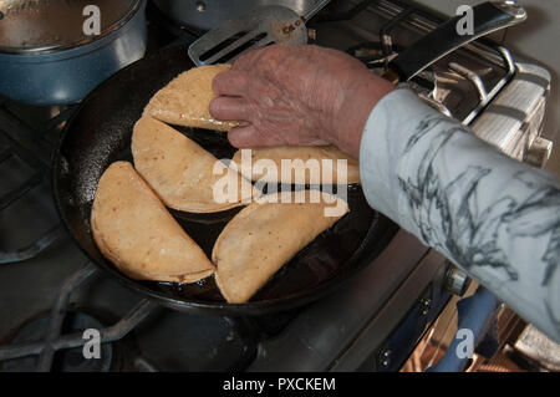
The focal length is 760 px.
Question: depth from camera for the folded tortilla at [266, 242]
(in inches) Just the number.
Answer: 28.4

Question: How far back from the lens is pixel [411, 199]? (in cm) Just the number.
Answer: 58.6

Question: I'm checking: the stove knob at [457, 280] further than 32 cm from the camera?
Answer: yes

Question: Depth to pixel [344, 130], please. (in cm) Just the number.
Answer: 65.4

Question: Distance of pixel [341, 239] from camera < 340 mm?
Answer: no

